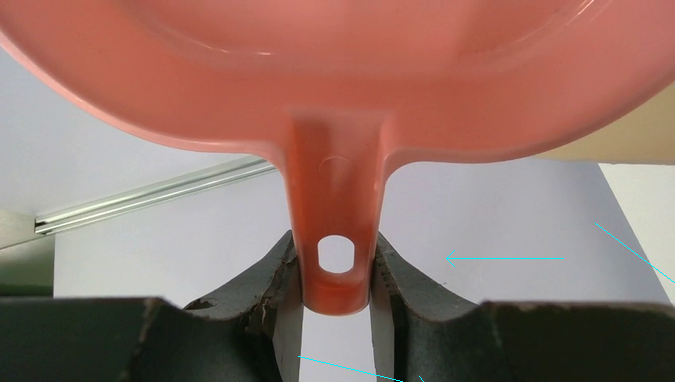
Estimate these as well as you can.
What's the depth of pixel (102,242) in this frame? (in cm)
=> 67.7
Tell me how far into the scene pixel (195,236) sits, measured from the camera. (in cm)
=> 63.6
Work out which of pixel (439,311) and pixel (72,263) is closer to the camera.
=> pixel (439,311)
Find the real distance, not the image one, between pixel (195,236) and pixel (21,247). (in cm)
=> 37.2
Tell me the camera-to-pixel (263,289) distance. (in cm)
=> 8.3
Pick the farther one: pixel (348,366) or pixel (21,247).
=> pixel (21,247)
